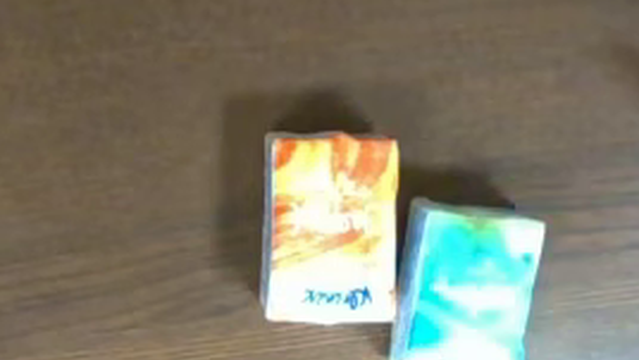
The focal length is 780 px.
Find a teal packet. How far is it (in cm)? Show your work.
Location: (473, 244)
Edges: (401, 288), (528, 306)
Size in pixels = √((528 − 401)² + (306 − 288)²) = 128 px
True size ≈ 5.3 cm
Depth = focal length × true size ÷ size in pixels = 780 × 5.3 ÷ 128 = 32.3 cm
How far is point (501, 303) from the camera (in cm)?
31.6
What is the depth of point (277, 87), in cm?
33.5
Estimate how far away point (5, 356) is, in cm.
32.8
